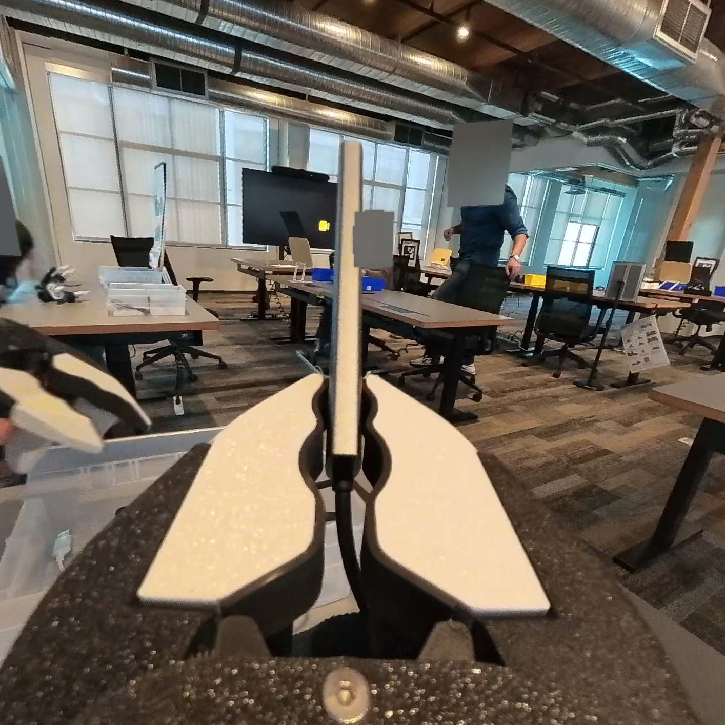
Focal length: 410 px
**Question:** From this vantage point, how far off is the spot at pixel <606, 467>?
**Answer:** 2362 millimetres

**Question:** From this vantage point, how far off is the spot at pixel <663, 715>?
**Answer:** 50 millimetres

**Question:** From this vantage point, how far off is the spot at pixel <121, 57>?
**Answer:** 5269 millimetres

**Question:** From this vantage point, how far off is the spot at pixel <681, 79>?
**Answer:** 4090 millimetres

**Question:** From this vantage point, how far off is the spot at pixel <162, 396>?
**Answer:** 2788 millimetres

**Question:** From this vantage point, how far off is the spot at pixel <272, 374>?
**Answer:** 3439 millimetres

